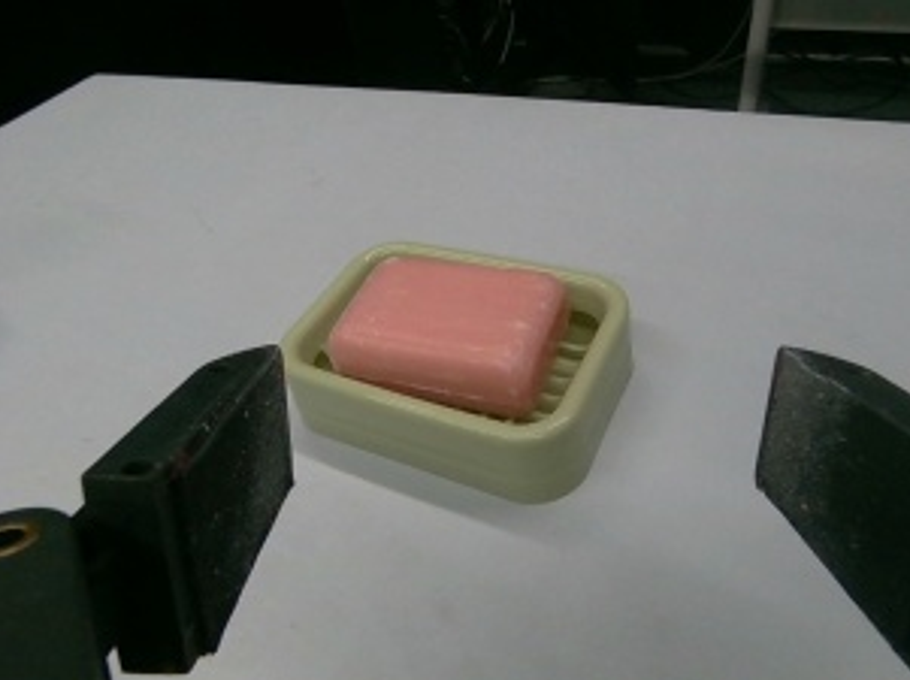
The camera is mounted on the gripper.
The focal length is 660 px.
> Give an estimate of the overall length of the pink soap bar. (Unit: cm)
7.4
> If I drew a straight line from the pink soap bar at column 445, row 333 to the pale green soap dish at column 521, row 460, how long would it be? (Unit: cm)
5.0
